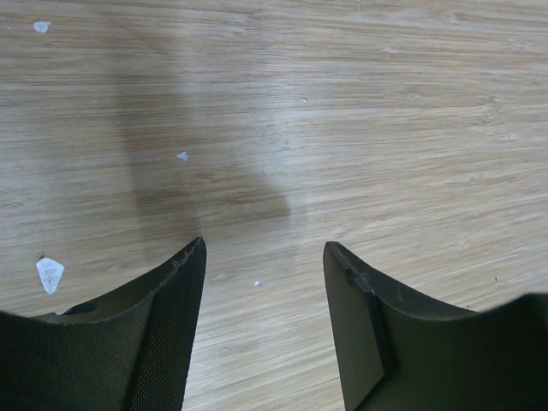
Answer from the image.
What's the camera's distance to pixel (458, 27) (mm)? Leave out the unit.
163
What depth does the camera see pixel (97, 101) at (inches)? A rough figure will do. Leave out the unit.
5
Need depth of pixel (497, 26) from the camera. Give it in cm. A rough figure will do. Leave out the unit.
17
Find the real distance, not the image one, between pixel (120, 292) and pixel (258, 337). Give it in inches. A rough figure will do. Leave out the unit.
5
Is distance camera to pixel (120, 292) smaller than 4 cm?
no
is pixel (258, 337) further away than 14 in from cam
no
